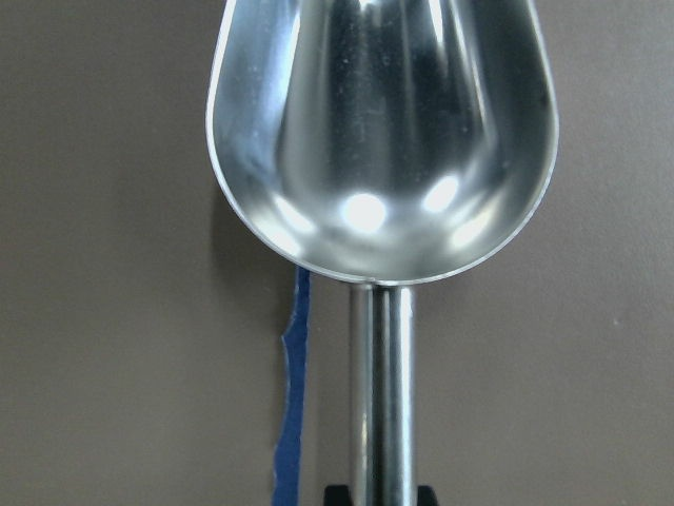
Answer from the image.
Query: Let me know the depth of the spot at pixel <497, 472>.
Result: 7.4 in, roughly.
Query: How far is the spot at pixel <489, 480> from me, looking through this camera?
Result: Estimated at 7.4 in.
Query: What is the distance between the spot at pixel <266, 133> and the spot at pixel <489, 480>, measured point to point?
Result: My estimate is 6.0 in.
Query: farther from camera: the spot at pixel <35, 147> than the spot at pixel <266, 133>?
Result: yes
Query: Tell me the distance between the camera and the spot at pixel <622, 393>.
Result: Its depth is about 7.4 in.
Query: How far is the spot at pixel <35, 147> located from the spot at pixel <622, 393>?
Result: They're about 9.5 in apart.
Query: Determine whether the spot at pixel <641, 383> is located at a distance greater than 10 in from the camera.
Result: no
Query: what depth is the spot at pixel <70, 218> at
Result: It's 7.1 in away.
